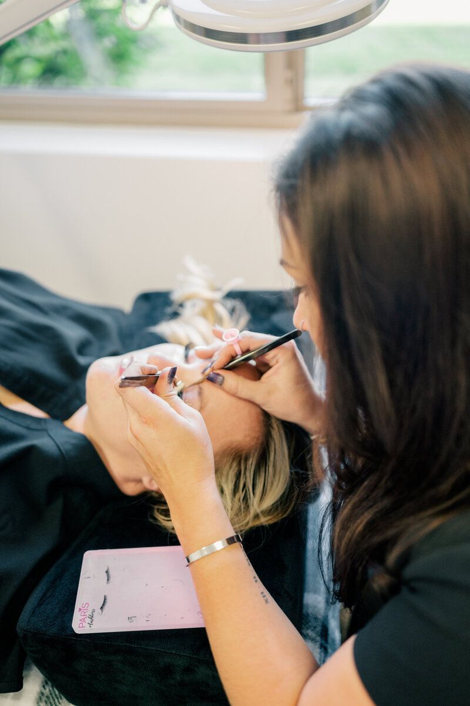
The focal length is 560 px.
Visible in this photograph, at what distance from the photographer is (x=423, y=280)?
571 mm

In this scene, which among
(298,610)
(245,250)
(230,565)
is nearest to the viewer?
(230,565)

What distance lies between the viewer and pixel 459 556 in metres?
0.61

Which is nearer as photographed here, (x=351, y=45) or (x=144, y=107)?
(x=144, y=107)

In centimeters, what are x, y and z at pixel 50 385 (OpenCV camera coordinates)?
(-41, 7, 124)

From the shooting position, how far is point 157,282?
76.0 inches

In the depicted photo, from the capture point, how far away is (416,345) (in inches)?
23.9

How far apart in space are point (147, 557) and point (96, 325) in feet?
2.22

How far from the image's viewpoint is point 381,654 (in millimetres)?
617

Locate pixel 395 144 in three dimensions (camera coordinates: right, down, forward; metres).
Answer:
(0.16, -0.21, 0.56)

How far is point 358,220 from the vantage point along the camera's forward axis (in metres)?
0.58

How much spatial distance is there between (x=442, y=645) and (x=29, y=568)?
713 millimetres

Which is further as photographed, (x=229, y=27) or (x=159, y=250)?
(x=159, y=250)

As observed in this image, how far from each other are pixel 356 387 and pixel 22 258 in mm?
1582

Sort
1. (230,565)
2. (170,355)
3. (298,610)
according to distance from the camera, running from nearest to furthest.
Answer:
1. (230,565)
2. (298,610)
3. (170,355)

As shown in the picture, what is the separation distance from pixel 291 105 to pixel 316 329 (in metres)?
1.41

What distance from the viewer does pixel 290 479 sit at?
1131 mm

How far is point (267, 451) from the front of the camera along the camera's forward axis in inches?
44.7

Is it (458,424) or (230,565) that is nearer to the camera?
(458,424)

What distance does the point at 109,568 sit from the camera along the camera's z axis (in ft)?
3.31

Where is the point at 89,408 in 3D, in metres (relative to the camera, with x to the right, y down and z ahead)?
(-0.29, 0.11, 1.13)

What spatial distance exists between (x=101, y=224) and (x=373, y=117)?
1.40 metres

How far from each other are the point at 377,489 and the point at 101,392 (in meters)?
0.58
